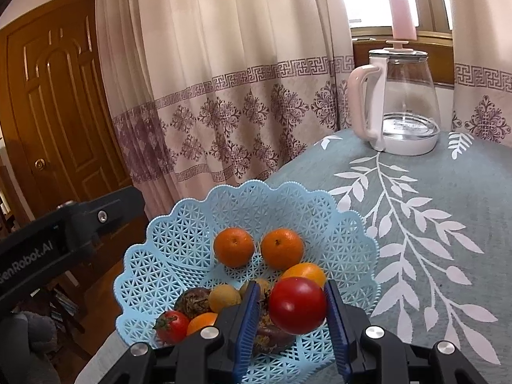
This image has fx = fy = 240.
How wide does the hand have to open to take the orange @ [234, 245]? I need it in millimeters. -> Just about 39 millimeters.
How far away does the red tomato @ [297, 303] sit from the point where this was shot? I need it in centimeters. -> Somewhere near 10.1 centimeters.
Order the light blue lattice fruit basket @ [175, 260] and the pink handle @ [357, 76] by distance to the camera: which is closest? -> The light blue lattice fruit basket is closest.
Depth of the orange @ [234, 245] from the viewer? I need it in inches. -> 8.6 inches.
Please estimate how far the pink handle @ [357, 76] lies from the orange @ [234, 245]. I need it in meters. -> Roughly 0.304 meters.
